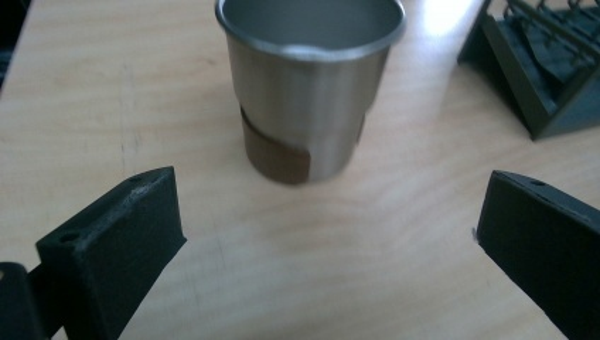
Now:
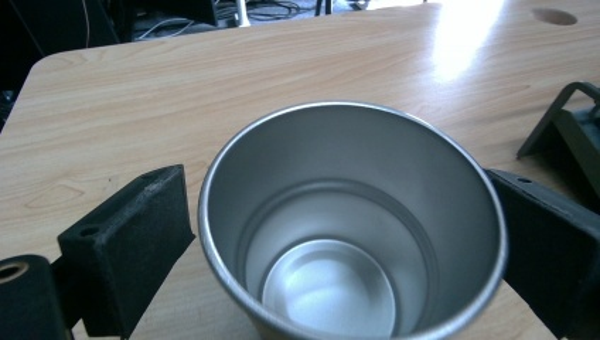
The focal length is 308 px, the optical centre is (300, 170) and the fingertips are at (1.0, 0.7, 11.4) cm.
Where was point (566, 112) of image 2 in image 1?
[489, 16]
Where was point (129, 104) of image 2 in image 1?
[135, 15]
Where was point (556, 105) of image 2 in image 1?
[482, 10]
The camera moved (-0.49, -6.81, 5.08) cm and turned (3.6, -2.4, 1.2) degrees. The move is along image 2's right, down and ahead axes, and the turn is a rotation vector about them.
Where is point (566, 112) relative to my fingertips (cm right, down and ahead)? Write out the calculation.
Same point in image 1: (489, 16)
Lens distortion: small
With the camera's turn undone = (489, 16) rotated by (-3.6, 2.4, -1.2) degrees = (498, 32)
Shift in y = 32 - 112 = -80 px
Pixels from centre = 32 - 170 = -138 px
Depth = (focal length × move down - pixels from centre × move ahead) / shift = (308 × (-6.81) - (-138) × 5.08) / (-80) = (-2097.48 - (-701.04)) / (-80) = -1396.44 / (-80) = 17.5 cm
Right of the camera ≈ 15.3 cm
Down from the camera ≈ -3.3 cm
From the fingertips = (right, down, depth) - fingertips = (15.3, -3.3, 17.5) - (1.0, 0.7, 11.4) = (14.3, -4.0, 6.1) cm
Between the fingers? no
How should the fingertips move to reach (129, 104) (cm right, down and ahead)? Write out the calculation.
Same point in image 1: (135, 15)
Lens distortion: small
With the camera's turn undone = (135, 15) rotated by (-3.6, 2.4, -1.2) degrees = (153, 45)
Shift in y = 45 - 104 = -59 px
Pixels from centre = 45 - 170 = -125 px
Depth = (focal length × move down - pixels from centre × move ahead) / shift = (308 × (-6.81) - (-125) × 5.08) / (-59) = (-2097.48 - (-635)) / (-59) = -1462.48 / (-59) = 24.8 cm
Right of the camera = (x - centre x) × depth / focal length = (129 - 300) × 24.8 / 308 = -13.8 cm
Down from the camera = (y - centre y) × depth / focal length = (104 - 170) × 24.8 / 308 = -5.3 cm
From the fingertips = (right, down, depth) - fingertips = (-13.8, -5.3, 24.8) - (1.0, 0.7, 11.4) = (-14.8, -6.0, 13.4) cm
Between the fingers? no
